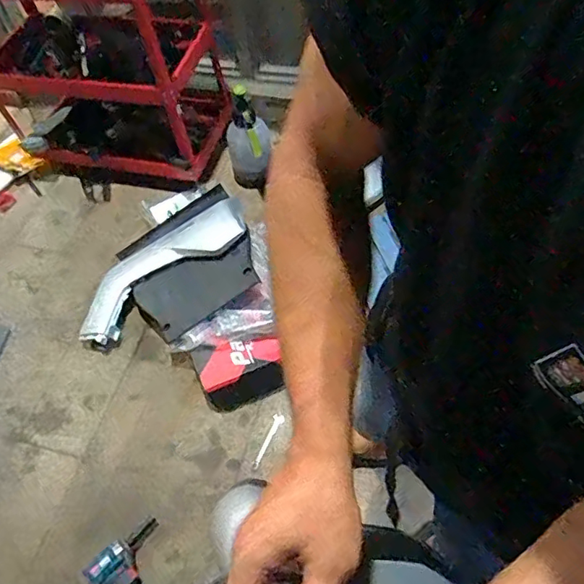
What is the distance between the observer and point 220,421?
4.530 feet

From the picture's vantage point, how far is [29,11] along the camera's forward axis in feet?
4.85

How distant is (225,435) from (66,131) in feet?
3.71

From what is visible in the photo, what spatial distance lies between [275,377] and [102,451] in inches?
18.66

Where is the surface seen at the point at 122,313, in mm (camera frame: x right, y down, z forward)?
(-469, 59, 1498)

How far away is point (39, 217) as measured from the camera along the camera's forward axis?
1.79 meters

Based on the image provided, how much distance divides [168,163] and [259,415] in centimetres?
88.4

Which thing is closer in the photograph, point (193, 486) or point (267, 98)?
point (193, 486)

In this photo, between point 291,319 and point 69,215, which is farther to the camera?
point 69,215

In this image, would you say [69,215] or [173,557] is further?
[69,215]

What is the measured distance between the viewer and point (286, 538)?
31.9cm

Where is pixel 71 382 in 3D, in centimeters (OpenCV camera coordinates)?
(-59.3, 24.4, 145.4)

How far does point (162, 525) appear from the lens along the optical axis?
1242 millimetres

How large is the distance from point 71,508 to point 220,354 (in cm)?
50.0

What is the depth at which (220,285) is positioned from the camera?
1457 millimetres

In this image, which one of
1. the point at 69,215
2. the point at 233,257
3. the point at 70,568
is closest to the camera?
the point at 70,568

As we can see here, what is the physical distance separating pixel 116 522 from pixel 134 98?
1.16 m

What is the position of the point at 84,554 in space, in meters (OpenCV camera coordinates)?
(-0.463, 0.586, 1.211)

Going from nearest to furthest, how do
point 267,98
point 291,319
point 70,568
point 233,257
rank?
point 291,319 < point 70,568 < point 233,257 < point 267,98

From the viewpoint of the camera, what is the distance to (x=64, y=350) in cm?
152.4

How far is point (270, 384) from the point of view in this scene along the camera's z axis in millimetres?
1385

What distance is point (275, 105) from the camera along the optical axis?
1639mm

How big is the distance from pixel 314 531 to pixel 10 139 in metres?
2.02
